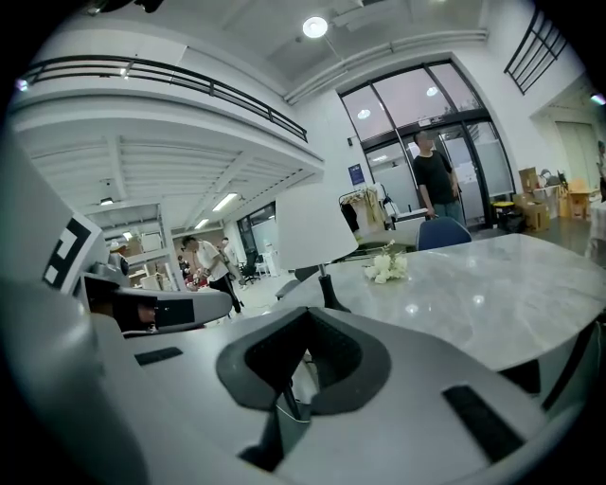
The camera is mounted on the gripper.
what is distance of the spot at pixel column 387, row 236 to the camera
About 2072 millimetres.
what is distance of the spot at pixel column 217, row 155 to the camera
About 2089 millimetres.
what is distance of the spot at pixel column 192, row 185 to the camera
About 2607 millimetres.
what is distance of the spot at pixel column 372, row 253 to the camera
About 2182 millimetres.
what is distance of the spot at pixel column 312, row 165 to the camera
About 3123 millimetres.
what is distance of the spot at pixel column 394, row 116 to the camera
About 2493 millimetres.
